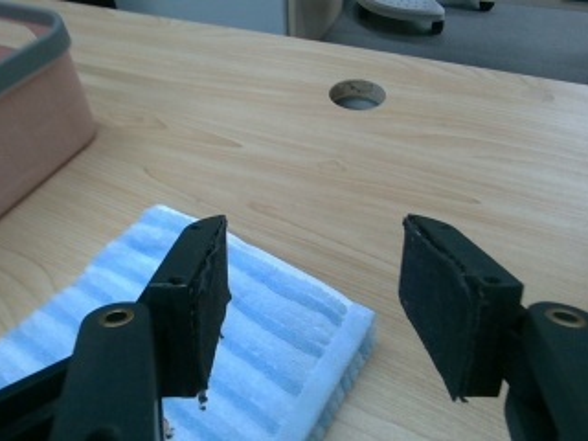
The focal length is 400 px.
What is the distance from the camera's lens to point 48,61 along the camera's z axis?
25.3 centimetres

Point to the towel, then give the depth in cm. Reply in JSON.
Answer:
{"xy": [261, 322], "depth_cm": 19.5}

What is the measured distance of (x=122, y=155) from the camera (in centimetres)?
30.7

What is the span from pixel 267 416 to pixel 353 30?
1803 millimetres

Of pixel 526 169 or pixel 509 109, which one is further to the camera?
pixel 509 109

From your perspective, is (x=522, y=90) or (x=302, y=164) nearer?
(x=302, y=164)

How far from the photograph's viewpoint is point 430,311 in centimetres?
8.7

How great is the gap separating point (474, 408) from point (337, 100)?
25.7 centimetres

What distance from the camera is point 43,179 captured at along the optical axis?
285 millimetres

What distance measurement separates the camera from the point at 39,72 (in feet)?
0.824

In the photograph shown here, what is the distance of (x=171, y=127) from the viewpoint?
1.080 ft

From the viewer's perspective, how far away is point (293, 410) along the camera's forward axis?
164 mm

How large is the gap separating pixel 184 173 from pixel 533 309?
0.258 meters

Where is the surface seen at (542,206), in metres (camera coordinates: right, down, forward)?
(0.160, -0.009, 0.261)

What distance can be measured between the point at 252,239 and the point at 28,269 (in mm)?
138

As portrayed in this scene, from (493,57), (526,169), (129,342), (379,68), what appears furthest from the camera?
(493,57)

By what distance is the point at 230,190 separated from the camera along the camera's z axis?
27.8cm

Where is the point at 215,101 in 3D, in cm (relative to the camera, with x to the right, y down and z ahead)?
(-6.9, -10.5, 35.2)
